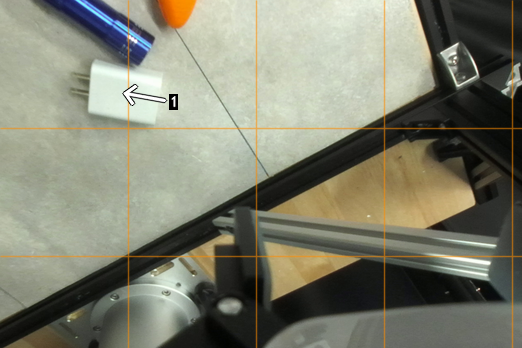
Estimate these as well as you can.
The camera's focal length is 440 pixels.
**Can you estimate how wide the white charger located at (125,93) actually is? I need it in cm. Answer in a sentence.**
My estimate is 5.3 cm.

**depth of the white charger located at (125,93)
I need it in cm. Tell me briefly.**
32.5 cm or so.

